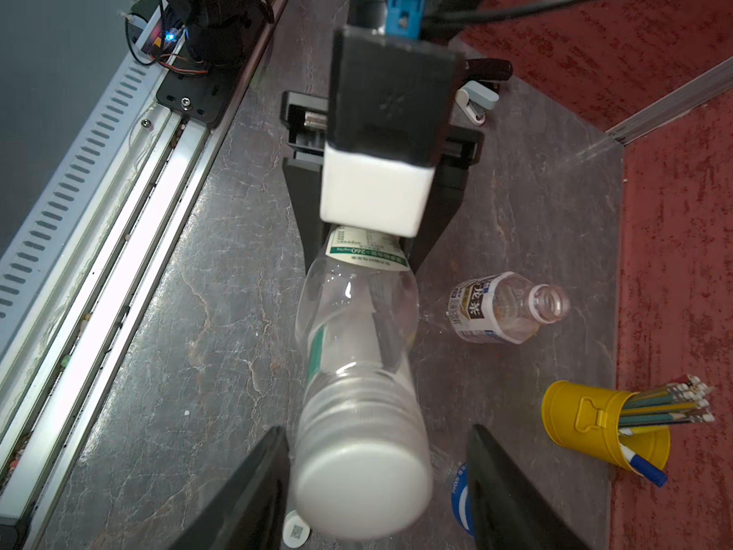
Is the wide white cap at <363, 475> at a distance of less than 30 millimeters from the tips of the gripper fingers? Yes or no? Yes
